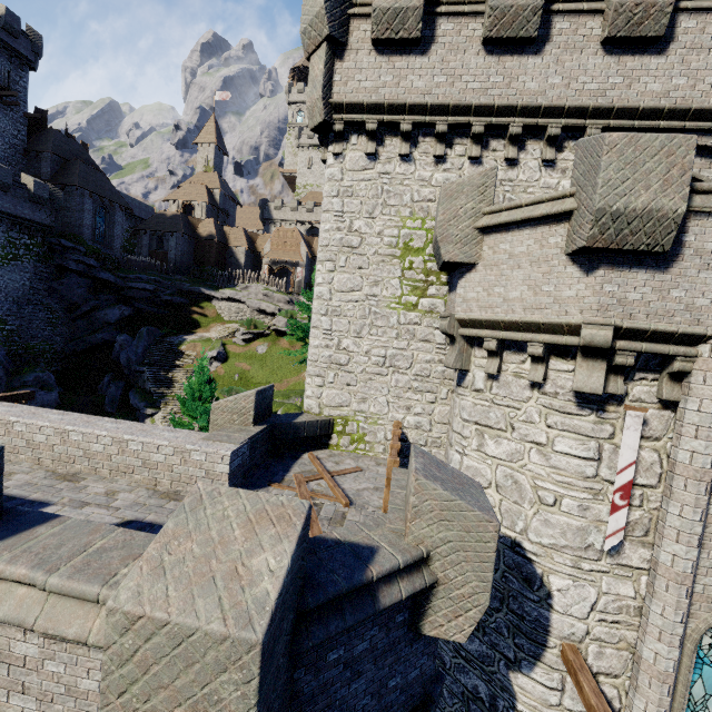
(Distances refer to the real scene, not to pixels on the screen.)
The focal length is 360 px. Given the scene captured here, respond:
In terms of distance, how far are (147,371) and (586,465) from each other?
3373 centimetres

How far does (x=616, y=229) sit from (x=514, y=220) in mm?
2039

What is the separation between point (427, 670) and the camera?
17.8ft

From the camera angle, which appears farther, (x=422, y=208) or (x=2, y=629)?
(x=422, y=208)

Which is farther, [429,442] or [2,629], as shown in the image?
[429,442]

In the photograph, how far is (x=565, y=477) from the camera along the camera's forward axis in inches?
289

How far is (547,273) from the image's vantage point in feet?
23.6

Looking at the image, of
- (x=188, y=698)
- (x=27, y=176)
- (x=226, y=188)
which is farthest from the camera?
(x=226, y=188)

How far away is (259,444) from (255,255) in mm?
49627

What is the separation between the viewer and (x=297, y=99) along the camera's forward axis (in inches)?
2800

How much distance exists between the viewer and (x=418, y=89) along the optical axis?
10.0 m

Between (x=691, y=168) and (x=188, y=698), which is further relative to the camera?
(x=691, y=168)

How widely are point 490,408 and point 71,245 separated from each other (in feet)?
135

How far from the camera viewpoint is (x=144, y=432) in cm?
832

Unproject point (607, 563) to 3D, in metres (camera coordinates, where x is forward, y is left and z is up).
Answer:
(7.21, -5.10, -4.20)

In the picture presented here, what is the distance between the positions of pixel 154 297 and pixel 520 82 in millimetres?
40696

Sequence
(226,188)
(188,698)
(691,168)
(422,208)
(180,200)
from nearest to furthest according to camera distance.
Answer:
(188,698) → (691,168) → (422,208) → (180,200) → (226,188)

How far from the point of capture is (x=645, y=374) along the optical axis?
6.89 m

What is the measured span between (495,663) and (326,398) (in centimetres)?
778

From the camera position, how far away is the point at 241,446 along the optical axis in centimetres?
819

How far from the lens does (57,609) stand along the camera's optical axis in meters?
3.67

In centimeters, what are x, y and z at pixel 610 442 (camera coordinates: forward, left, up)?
(706, -504, -171)

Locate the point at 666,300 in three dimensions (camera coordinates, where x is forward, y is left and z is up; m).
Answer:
(6.32, -5.52, 0.98)
